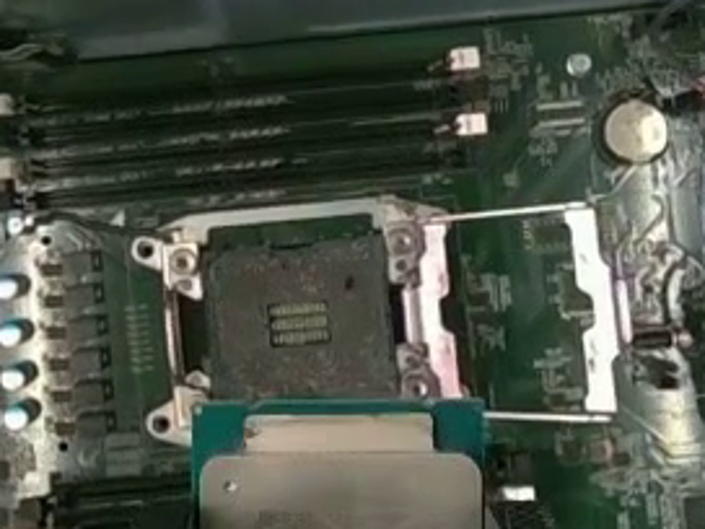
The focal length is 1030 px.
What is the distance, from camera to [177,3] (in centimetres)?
27.5

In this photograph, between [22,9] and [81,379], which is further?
[81,379]

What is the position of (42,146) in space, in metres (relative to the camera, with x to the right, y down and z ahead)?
(-0.100, -0.038, 0.324)

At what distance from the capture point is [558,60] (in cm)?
33.7

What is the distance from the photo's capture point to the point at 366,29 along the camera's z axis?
32.8 cm

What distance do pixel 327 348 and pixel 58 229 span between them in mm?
95

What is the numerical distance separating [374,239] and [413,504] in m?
0.177

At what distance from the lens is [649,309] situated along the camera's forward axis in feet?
1.116

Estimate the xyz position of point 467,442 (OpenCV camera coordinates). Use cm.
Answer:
(1.8, 2.7, 16.7)

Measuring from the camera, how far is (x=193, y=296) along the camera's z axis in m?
0.330

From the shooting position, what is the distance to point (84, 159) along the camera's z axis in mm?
327

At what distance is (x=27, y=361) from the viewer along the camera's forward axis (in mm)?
329

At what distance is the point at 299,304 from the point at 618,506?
0.120 m

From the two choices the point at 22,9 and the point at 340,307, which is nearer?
the point at 22,9

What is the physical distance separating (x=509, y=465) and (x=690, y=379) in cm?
6.6

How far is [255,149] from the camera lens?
331mm

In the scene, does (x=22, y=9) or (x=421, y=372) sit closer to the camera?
(x=22, y=9)
